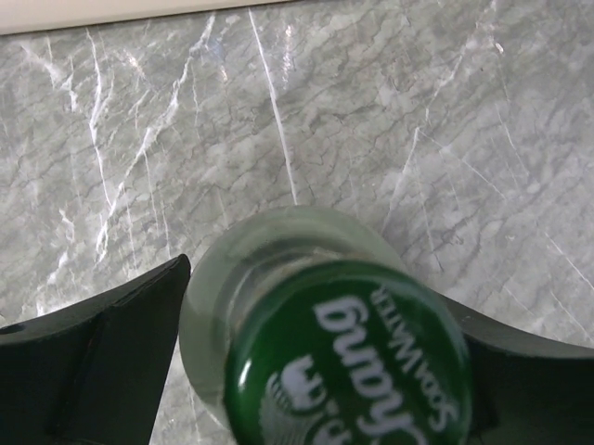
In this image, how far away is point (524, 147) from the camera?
228 mm

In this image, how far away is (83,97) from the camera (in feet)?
0.69

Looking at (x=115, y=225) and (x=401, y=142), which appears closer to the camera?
(x=115, y=225)

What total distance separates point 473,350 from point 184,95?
20.5 cm

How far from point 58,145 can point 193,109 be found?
7.9 centimetres

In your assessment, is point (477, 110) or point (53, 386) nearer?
point (53, 386)

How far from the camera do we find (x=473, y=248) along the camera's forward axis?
215mm

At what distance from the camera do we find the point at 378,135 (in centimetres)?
22.1

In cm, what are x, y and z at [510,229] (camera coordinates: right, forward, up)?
(13.0, 21.9, -0.3)

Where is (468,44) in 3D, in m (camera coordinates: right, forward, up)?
(0.113, 0.236, 0.118)

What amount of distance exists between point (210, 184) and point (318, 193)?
0.06 metres

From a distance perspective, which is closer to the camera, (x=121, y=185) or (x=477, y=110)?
(x=121, y=185)

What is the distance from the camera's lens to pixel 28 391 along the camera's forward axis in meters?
0.06

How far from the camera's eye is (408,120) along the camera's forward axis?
0.22m

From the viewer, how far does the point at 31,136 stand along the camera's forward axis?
205 millimetres

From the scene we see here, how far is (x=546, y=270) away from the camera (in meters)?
0.22

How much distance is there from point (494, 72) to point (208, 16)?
0.19m
